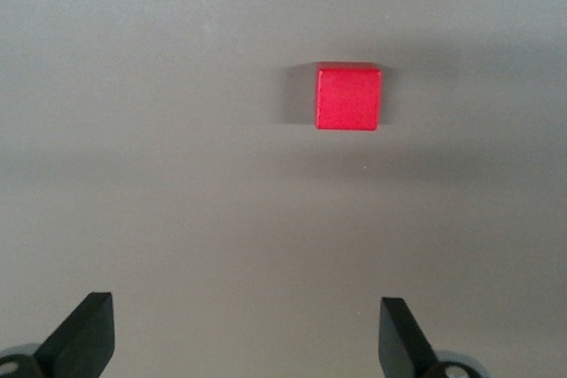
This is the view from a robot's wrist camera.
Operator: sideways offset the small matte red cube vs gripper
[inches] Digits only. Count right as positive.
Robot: 2.7
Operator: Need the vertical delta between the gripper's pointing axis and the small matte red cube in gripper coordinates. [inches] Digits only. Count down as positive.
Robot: -3.8
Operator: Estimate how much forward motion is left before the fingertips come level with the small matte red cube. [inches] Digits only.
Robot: 8.0
